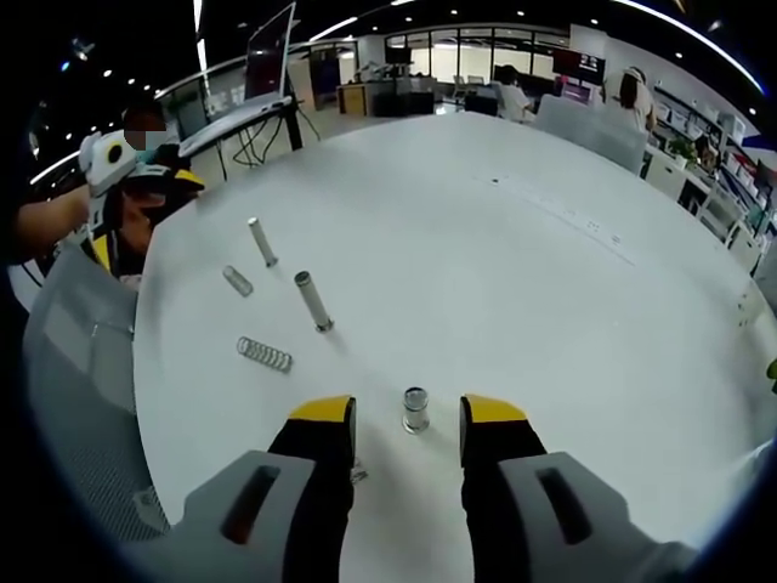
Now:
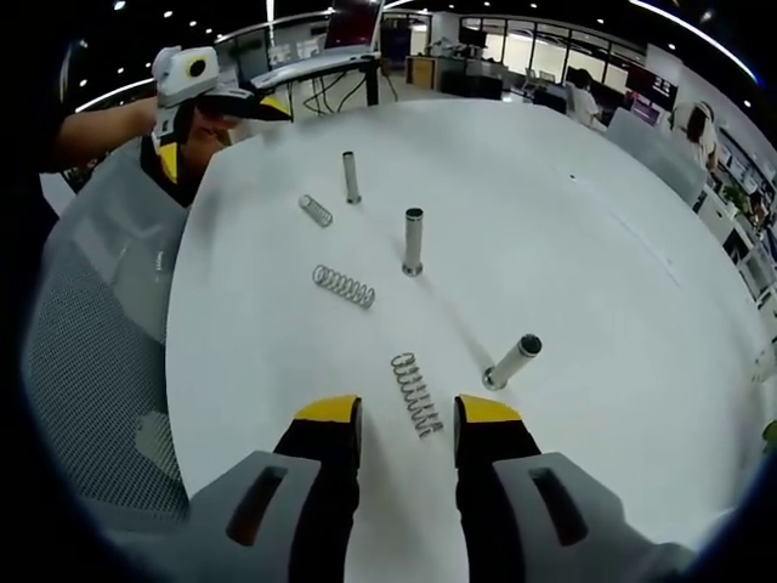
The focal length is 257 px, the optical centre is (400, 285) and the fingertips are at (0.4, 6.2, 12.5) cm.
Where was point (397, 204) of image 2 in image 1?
[315, 257]
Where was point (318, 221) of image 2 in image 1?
[241, 291]
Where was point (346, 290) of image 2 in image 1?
[267, 358]
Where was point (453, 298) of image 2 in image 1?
[365, 347]
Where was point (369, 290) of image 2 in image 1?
[286, 355]
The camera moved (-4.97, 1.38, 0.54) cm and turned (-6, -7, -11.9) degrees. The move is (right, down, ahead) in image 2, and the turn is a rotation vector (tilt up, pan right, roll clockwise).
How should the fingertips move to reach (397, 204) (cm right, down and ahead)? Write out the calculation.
In image 1: (315, 257)
Lens distortion: too large to triangulate
Depth ~ 26.2 cm
Right of the camera ~ -0.3 cm
Down from the camera ~ -8.5 cm
Offset = (right, down, depth) - fingertips = (-0.3, -8.5, 26.2) - (0.4, 6.2, 12.5) = (-0.7, -14.7, 13.7) cm
Between the fingers? no
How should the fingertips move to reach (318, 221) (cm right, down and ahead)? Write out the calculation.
In image 1: (241, 291)
Lens distortion: too large to triangulate
Depth ~ 24.1 cm
Right of the camera ~ -8.1 cm
Down from the camera ~ -6.3 cm
Offset = (right, down, depth) - fingertips = (-8.1, -6.3, 24.1) - (0.4, 6.2, 12.5) = (-8.5, -12.5, 11.6) cm
Between the fingers? no
